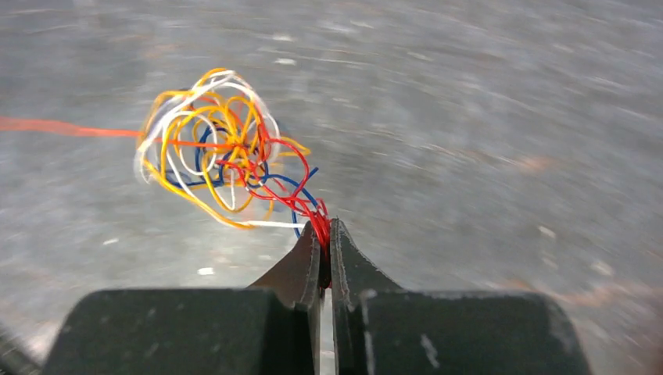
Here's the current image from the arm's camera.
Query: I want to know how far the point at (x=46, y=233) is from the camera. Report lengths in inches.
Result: Maybe 12.7 in.
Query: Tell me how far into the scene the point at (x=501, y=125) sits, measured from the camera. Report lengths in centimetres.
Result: Maybe 28.4 cm.
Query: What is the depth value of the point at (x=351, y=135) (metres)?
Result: I'd estimate 0.298 m.
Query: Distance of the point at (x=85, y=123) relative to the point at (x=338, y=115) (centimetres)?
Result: Approximately 25.1 cm.
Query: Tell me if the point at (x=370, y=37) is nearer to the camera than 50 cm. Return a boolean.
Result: true
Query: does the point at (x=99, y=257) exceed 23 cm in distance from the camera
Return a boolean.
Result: true
